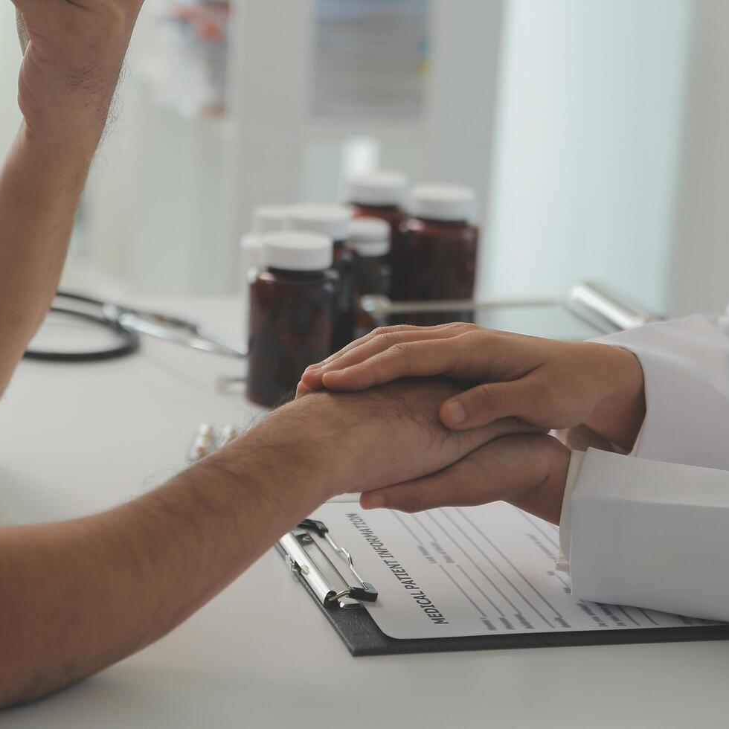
Is the brown medicine bottle seen at (290, 313)'s width bigger than 0.02 meters? Answer: Yes
The brown medicine bottle seen at (290, 313) length, in metres? Answer: Approximately 0.115 meters
Okay, the stethoscope seen at (129, 331) versus the clipboard seen at (379, 642): which one's closer to the camera? Answer: The clipboard
